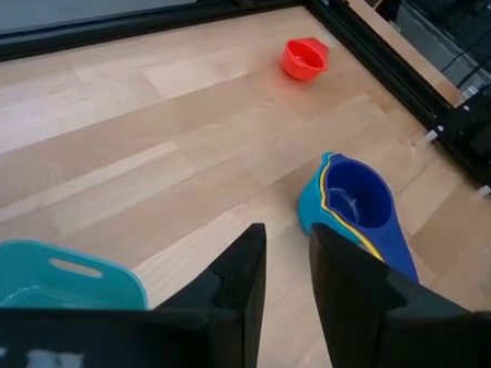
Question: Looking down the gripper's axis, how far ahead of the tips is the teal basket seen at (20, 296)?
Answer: Around 10 cm

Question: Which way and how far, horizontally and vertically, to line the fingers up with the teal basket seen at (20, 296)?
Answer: 17 cm left, then 10 cm down

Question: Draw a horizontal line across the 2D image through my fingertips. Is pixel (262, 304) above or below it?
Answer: Below

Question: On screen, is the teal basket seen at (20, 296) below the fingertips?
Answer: Yes

